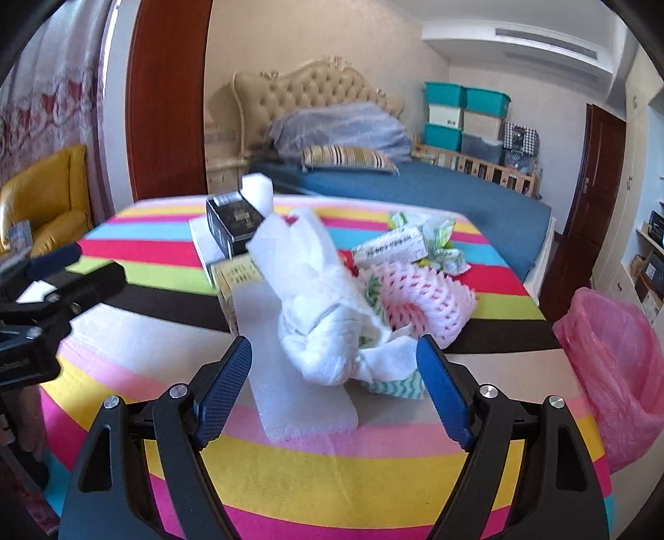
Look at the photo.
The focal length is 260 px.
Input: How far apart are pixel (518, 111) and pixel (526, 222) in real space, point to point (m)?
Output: Estimated: 3.15 meters.
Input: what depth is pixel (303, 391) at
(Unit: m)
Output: Depth: 0.12 meters.
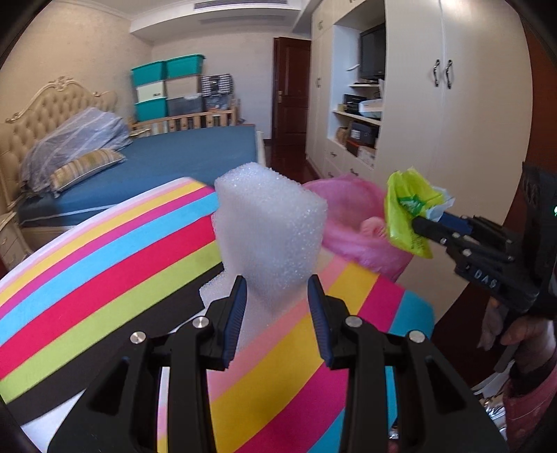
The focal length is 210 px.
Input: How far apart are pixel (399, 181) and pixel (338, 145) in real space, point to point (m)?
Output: Estimated: 1.76 meters.
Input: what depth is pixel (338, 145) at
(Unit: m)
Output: Depth: 1.74 meters.
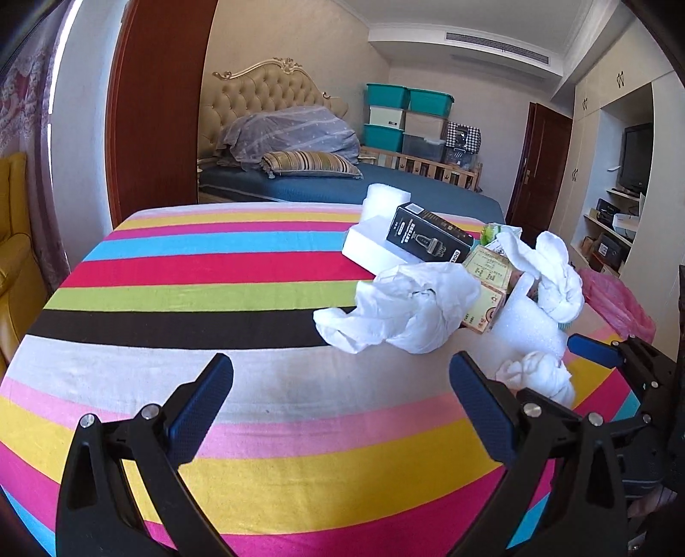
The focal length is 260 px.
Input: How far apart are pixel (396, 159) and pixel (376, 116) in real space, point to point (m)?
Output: Estimated: 0.70 meters.
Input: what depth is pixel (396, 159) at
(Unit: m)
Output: Depth: 3.29 meters.
